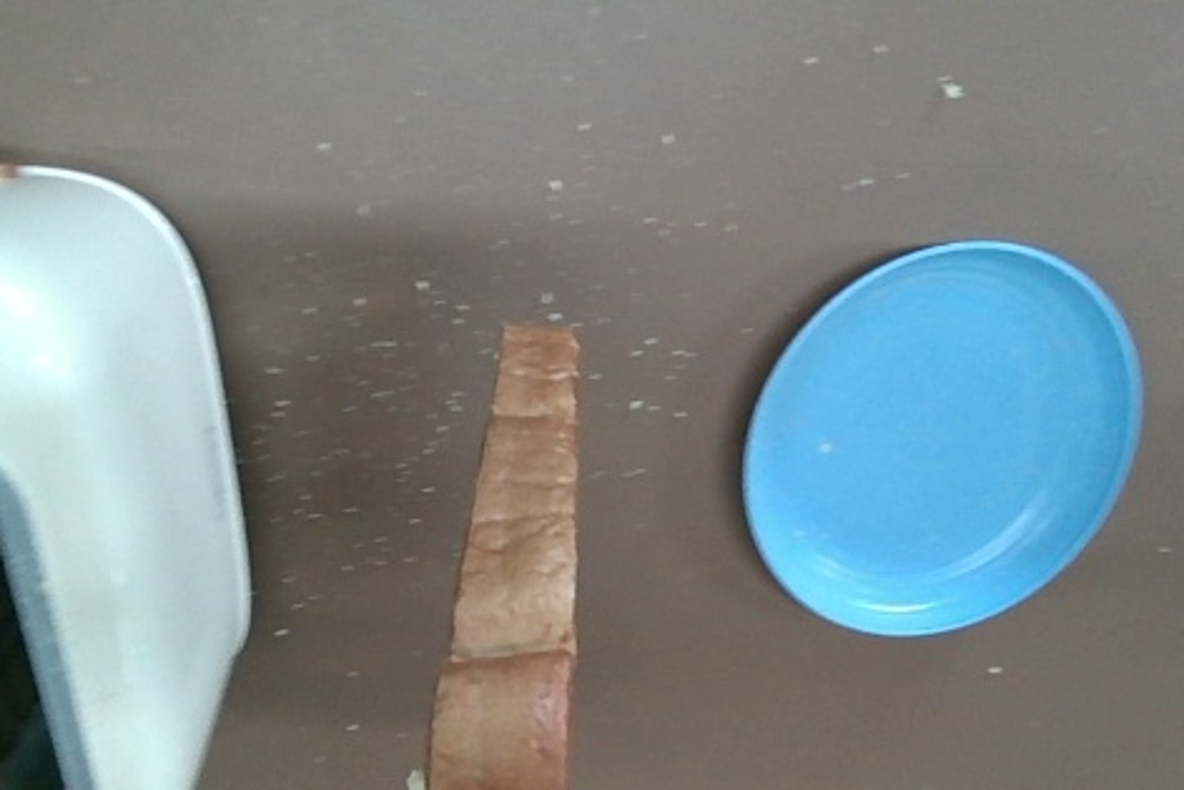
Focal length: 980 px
Which one is more distant from the lens: the toaster near (x=3, y=427) or the plate near (x=944, y=430)?
=> The plate.
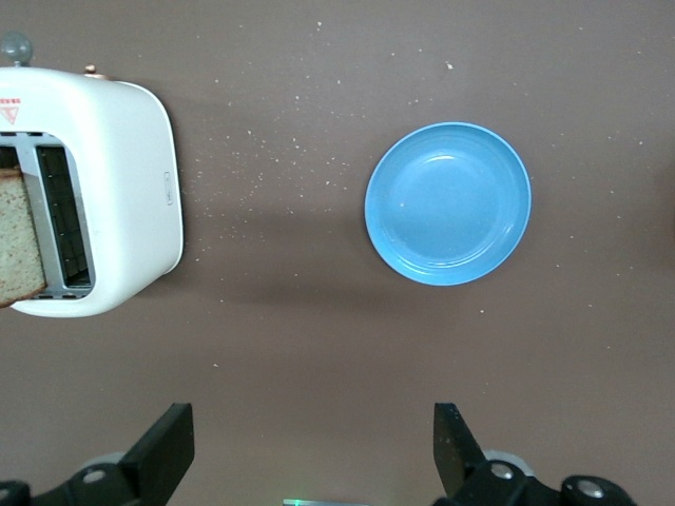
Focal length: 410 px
Which one is more distant from the lens: the plate near (x=448, y=195) or the bread slice near (x=22, y=276)?
=> The plate.
